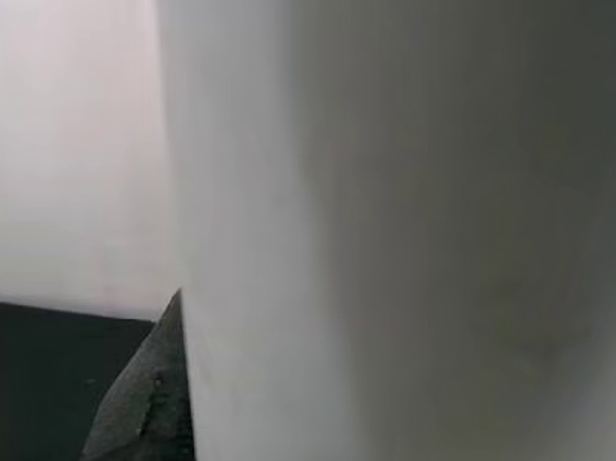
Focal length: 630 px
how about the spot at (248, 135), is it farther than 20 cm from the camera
No

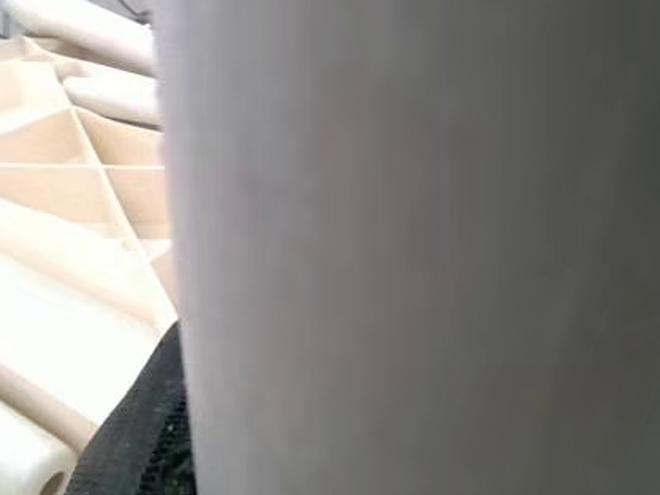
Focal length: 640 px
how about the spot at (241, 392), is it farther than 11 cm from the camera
No

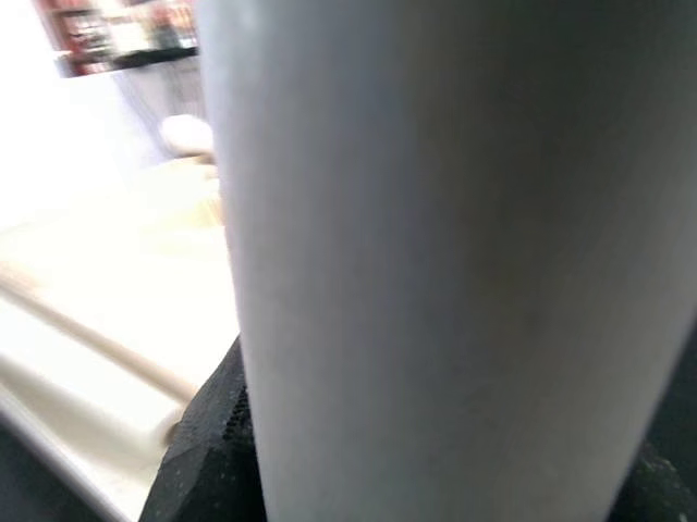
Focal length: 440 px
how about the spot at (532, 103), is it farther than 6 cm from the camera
No

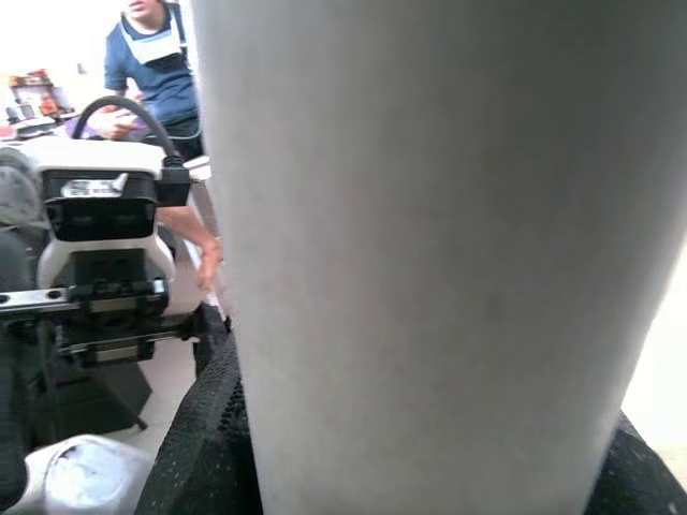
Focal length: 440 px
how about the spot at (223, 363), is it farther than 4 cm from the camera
Yes

